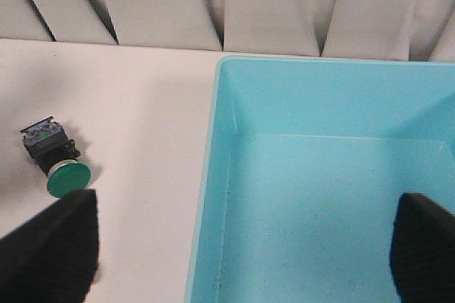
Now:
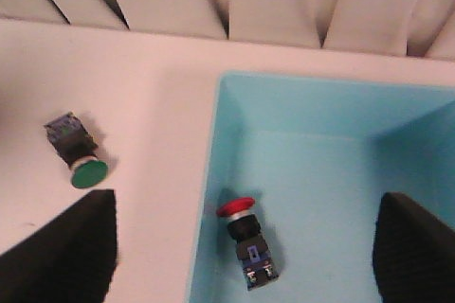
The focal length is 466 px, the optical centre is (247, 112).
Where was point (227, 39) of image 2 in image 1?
[222, 50]
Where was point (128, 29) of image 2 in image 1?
[117, 44]
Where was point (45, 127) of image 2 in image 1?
[22, 132]
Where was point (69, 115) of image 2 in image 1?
[49, 119]
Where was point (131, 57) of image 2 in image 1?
[120, 69]
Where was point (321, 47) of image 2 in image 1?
[321, 55]
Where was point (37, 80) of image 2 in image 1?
[16, 93]
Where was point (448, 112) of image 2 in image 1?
out of view
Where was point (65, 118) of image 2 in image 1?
[45, 123]
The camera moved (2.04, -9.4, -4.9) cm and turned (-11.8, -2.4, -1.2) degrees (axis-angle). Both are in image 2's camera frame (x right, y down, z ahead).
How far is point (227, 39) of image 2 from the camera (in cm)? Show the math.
Match in image 1: (222, 50)
Lens distortion: small
Corrected for the turn = (222, 50) rotated by (11.8, 2.4, 1.2) degrees = (243, -52)
Parallax in y = -52 - 39 = -91 px
Pixels from centre = -52 - 112 = -164 px
Depth = (focal length * move down - pixels from centre * move ahead) / parallax = (466 * (-9.4) - (-164) * (-4.9)) / (-91) = (-4380.4 - 803.6) / (-91) = -5184 / (-91) = 57.0 cm
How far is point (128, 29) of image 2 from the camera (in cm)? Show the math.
Match in image 1: (117, 44)
Lens distortion: small
Corrected for the turn = (117, 44) rotated by (11.8, 2.4, 1.2) degrees = (134, -60)
Parallax in y = -60 - 29 = -89 px
Pixels from centre = -60 - 112 = -172 px
Depth = (focal length * move down - pixels from centre * move ahead) / parallax = (466 * (-9.4) - (-172) * (-4.9)) / (-89) = (-4380.4 - 842.8) / (-89) = -5223.2 / (-89) = 58.7 cm
